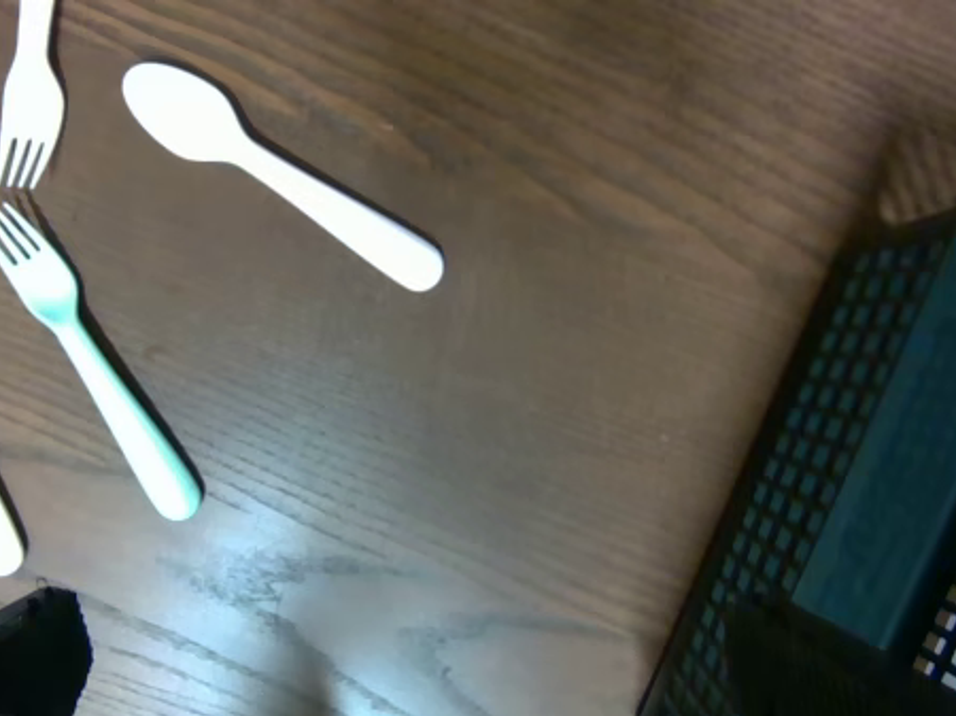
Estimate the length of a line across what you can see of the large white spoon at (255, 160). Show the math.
True span ≈ 16.5 cm
Edge pixels: (125, 74), (437, 281)
Apparent span = √((437 − 125)² + (281 − 74)²) = 374 px
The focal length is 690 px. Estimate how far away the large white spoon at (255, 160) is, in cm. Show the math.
Depth = focal length × true span / apparent span = 690 × 16.5 / 374 = 30.4 cm
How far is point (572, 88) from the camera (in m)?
0.310
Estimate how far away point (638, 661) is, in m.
0.340
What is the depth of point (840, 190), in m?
0.316
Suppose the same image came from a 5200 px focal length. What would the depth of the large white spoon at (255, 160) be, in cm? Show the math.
Depth = focal length × true span / apparent span = 5200 × 16.5 / 374 = 229.4 cm
